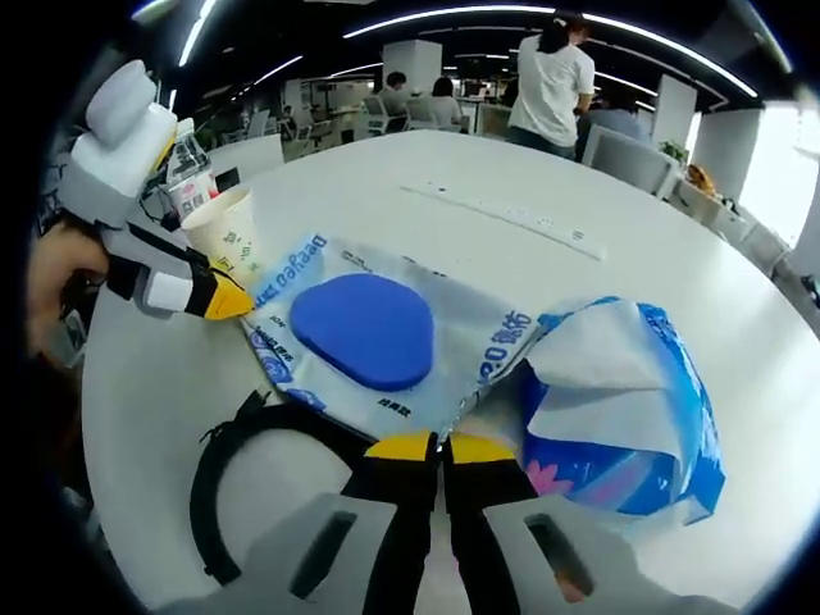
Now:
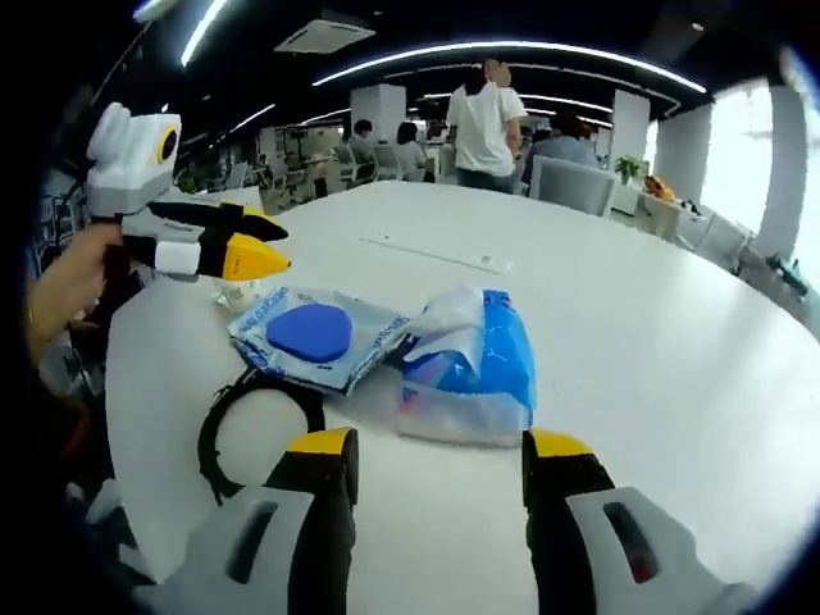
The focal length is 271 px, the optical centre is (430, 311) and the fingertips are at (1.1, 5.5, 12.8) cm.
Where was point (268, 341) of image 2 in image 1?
[293, 332]
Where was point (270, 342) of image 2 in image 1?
[297, 335]
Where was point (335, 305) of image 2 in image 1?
[400, 281]
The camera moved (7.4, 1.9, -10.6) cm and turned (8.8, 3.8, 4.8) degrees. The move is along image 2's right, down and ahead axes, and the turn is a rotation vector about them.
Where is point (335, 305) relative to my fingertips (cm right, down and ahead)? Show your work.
Same point in image 1: (400, 281)
Lens distortion: too large to triangulate
Depth ≈ 29.9 cm
Right of the camera ≈ -11.1 cm
Down from the camera ≈ -0.7 cm
From the fingertips = (right, down, depth) - fingertips = (-11.1, -0.7, 29.9) - (1.1, 5.5, 12.8) = (-12.2, -6.2, 17.1) cm
If I closed now, would that point be between the fingertips? no
